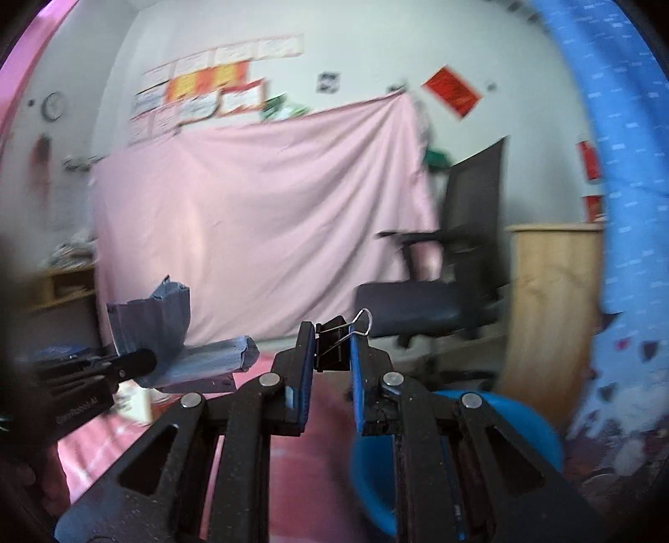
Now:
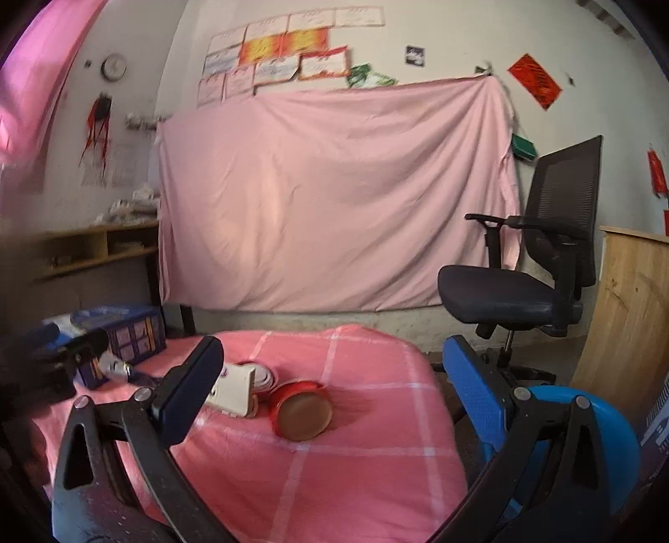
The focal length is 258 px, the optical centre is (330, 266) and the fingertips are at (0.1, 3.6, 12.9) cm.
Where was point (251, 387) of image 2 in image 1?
[152, 404]
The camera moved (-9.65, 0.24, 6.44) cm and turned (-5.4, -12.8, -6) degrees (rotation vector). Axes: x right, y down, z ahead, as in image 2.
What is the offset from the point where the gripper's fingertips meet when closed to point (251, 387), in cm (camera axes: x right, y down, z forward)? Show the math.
Match in image 1: (152, 404)
Lens distortion: too large to triangulate
Estimated depth ~ 21.8 cm
Right of the camera ~ -7.6 cm
Down from the camera ~ 11.6 cm
Offset = (right, down, depth) - fingertips = (-7.6, 11.6, 21.8) - (0.1, 3.6, 12.9) = (-7.7, 8.0, 8.9) cm
Between the fingers? no
